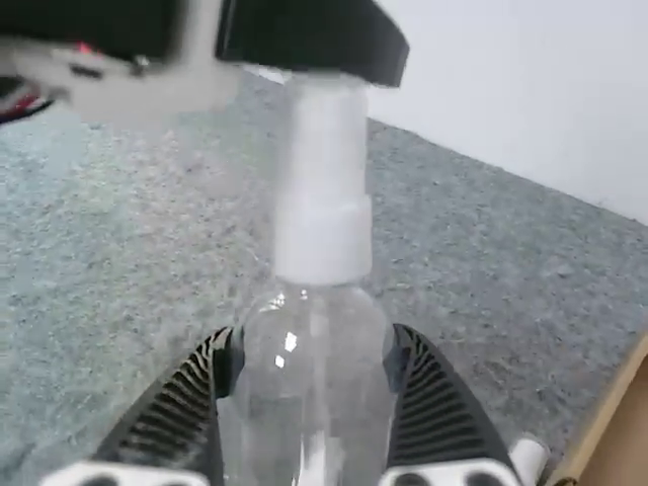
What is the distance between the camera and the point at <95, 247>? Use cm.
Roughly 34.5 cm.
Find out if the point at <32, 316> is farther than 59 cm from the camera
No.
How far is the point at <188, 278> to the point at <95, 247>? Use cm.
Roughly 8.2 cm.
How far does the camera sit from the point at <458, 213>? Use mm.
Roughly 409 mm.
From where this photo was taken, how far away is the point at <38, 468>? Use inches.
Roughly 9.1 in.
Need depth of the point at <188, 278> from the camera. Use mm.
Roughly 325 mm.
